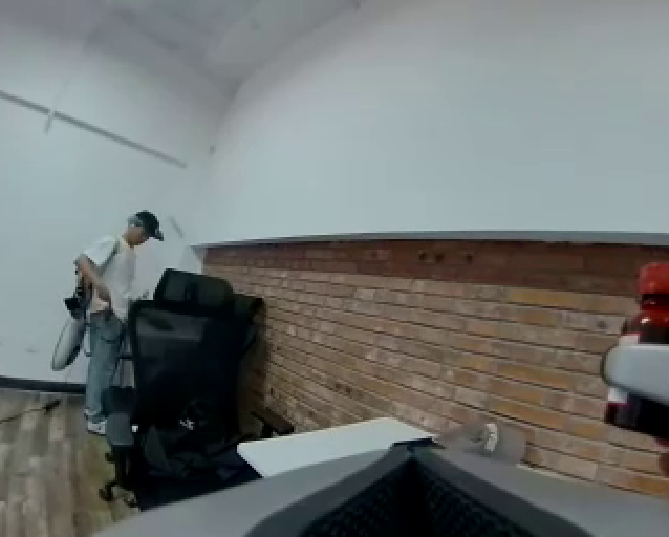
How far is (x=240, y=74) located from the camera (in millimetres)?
2976

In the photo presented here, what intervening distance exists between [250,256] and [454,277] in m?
1.546

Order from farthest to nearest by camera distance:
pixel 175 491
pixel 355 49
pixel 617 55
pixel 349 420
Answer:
pixel 355 49, pixel 349 420, pixel 175 491, pixel 617 55

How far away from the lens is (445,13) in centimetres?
123.2

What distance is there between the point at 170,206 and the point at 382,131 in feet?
7.555

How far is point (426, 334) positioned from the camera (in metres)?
1.082

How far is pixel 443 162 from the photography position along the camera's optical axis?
40.65 inches

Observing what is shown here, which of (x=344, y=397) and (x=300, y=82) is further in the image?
(x=300, y=82)

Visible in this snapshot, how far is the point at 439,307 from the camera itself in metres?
1.068

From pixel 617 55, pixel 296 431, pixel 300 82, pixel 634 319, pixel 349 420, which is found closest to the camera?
pixel 634 319

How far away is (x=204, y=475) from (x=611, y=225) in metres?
1.504

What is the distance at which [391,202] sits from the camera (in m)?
1.167

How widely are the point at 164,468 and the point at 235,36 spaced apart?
306.1 centimetres

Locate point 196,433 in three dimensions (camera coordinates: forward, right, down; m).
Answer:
(1.188, -0.586, 0.650)

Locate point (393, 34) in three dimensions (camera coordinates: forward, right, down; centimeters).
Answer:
(147.1, 25.4, -124.7)

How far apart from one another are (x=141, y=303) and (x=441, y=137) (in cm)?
132.5

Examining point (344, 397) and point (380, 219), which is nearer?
point (380, 219)

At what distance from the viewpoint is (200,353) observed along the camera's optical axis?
4.439 ft

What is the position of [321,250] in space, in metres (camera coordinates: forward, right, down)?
(1.644, -0.066, -0.092)

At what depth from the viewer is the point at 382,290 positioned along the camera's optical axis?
1.282m

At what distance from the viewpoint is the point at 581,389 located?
65.8 centimetres

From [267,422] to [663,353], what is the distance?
1.323 m
